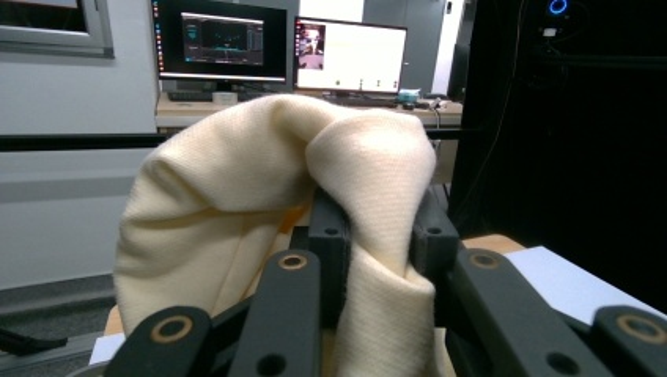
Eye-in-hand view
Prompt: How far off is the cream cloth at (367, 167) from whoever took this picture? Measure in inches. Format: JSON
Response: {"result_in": 3.3}

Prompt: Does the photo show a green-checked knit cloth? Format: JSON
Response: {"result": false}

